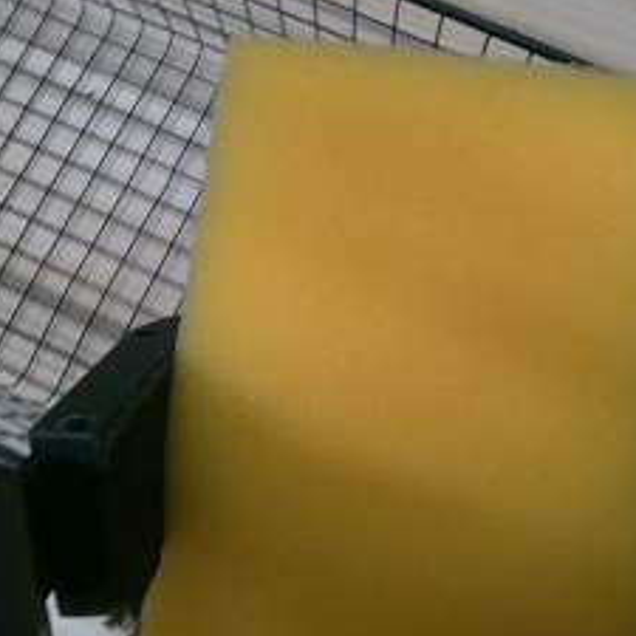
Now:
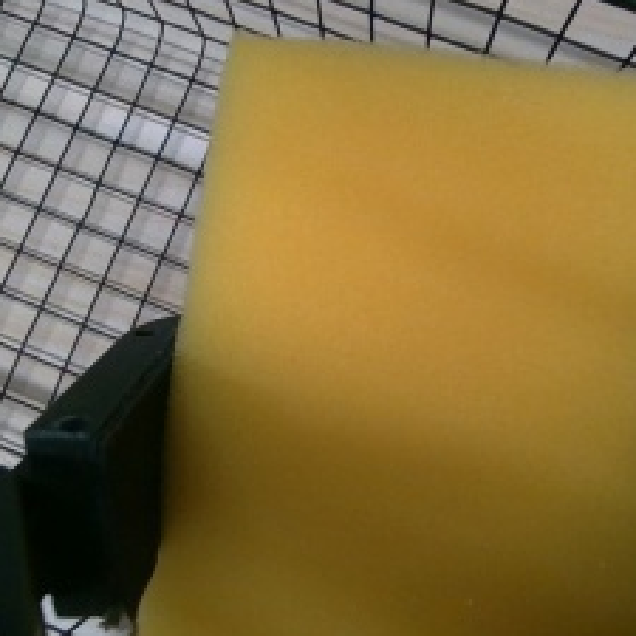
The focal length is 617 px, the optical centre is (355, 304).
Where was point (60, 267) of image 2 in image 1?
[81, 205]
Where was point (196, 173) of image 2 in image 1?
[193, 146]
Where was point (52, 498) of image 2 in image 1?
on the gripper
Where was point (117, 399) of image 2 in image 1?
on the gripper
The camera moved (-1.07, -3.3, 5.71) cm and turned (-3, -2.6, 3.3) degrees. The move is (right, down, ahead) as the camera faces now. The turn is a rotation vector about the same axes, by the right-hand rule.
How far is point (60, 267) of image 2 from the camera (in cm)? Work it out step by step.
Same point in image 1: (81, 205)
Lens distortion: small
Without the rotation = (81, 205) rotated by (3, 2.6, -3.3) degrees = (106, 189)
Parallax in y = 189 - 267 = -78 px
Pixels from centre = 189 - 304 = -115 px
Depth = (focal length × move down - pixels from centre × move ahead) / parallax = (617 × (-3.3) - (-115) × 5.71) / (-78) = (-2036.1 - (-656.65)) / (-78) = -1379.45 / (-78) = 17.7 cm
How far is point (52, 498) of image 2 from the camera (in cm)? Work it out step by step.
Same point in image 1: it moves with the camera, so can't triangulate
Estimated depth ≈ 6.5 cm
